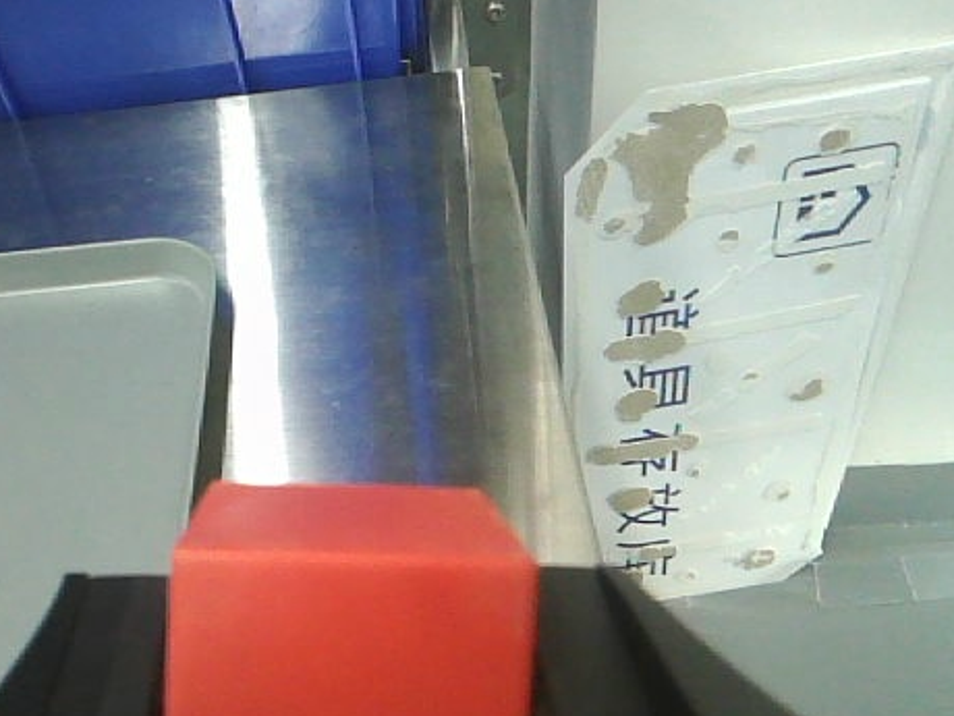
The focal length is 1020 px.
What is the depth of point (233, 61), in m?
0.567
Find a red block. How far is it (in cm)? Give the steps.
Pixel: (351, 671)
Endpoints: (166, 688), (529, 692)
Size in the image = sqrt((529 - 166)**2 + (692 - 688)**2) = 363 px
True size ~ 3.3 cm
Distance = focal length * true size / size in the image = 1020 * 3.3 / 363 = 9.3 cm
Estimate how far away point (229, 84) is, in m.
0.578
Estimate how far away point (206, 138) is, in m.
0.539
